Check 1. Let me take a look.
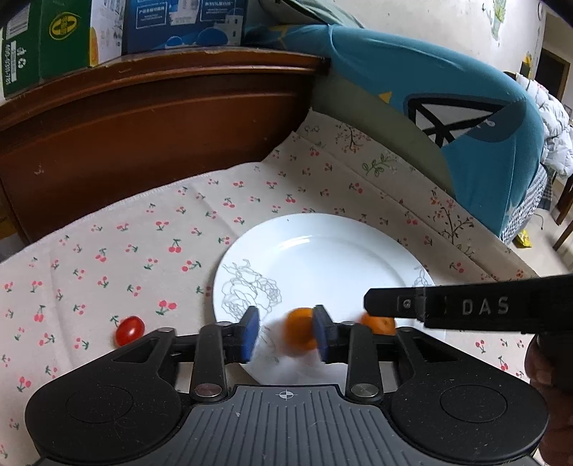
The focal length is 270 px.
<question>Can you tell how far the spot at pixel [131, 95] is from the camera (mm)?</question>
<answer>224</answer>
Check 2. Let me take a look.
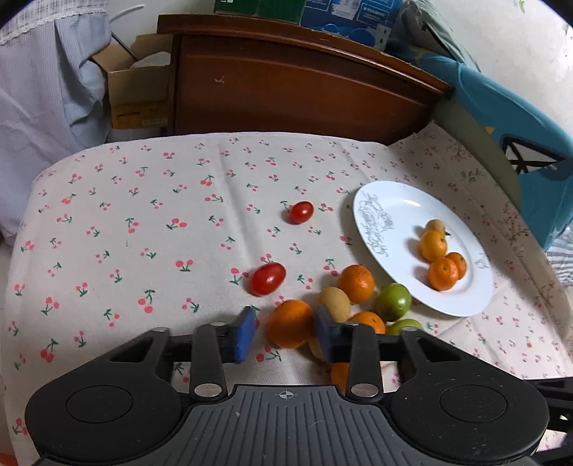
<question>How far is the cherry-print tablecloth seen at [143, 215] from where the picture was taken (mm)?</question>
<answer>217</answer>
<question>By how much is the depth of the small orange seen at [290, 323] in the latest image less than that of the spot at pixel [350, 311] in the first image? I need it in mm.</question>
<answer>57</answer>
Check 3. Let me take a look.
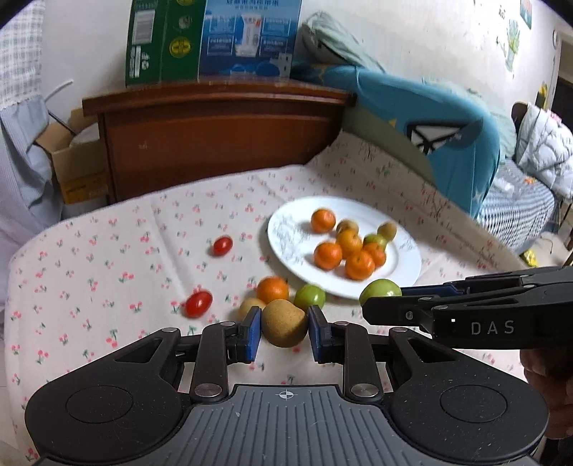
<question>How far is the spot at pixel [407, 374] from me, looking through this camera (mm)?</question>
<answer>68</answer>
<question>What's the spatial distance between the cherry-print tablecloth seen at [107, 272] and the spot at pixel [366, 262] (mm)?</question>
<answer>289</answer>
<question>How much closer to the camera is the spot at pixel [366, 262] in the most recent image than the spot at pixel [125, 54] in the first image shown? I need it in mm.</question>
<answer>73</answer>
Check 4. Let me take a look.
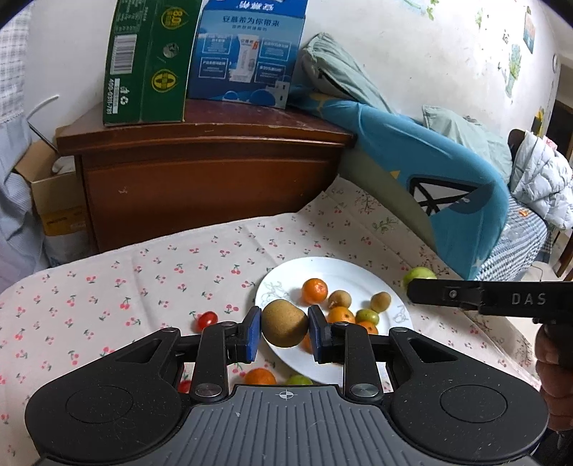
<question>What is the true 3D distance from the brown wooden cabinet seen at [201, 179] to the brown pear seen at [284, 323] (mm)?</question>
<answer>322</answer>
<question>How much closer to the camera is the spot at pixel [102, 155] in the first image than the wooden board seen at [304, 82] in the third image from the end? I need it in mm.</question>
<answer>95</answer>
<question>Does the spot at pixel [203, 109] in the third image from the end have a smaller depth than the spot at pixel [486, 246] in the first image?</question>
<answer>no</answer>
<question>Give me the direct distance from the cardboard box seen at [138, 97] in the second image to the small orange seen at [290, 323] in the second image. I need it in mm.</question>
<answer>496</answer>
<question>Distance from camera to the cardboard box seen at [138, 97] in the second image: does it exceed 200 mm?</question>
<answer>yes</answer>
